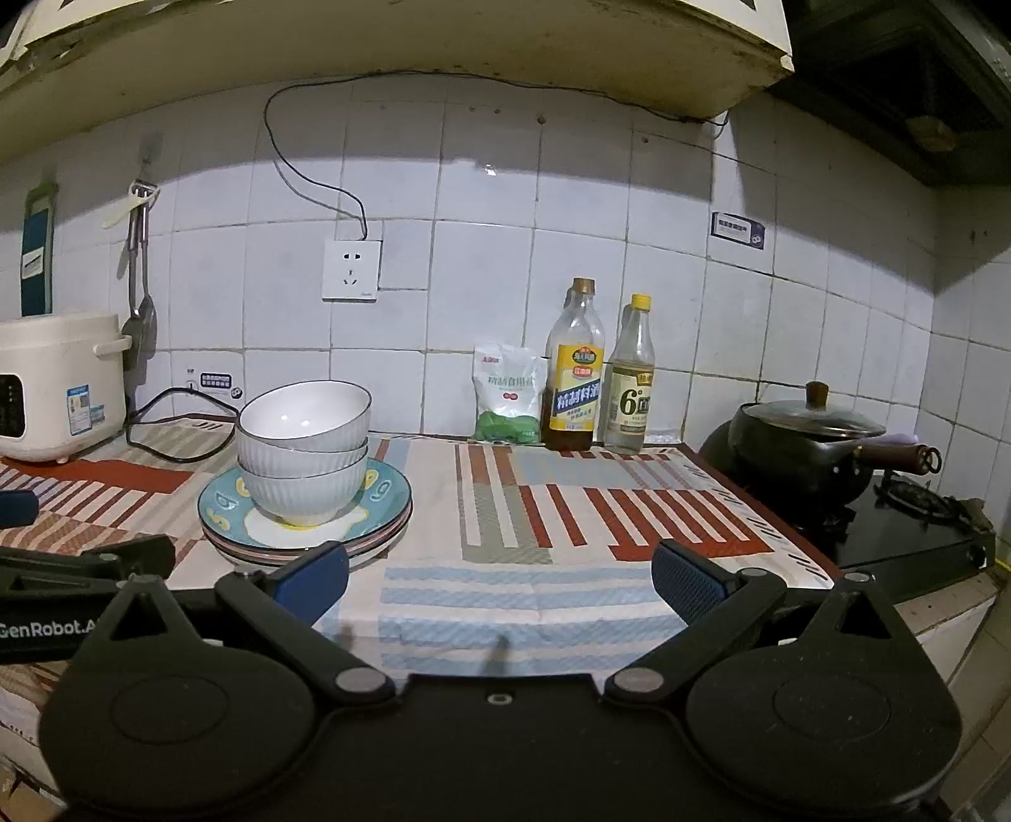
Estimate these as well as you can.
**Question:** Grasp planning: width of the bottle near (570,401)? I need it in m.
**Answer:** ~0.078 meters

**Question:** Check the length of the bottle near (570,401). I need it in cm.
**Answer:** ~26.1 centimeters

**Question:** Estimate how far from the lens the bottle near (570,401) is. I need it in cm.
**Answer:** ~69.0 centimeters

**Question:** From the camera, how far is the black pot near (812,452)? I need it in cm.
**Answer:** ~53.9 centimeters

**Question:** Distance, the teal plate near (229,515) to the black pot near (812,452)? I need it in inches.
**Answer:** ~27.3 inches

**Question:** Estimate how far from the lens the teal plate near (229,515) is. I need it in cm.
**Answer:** ~37.7 centimeters

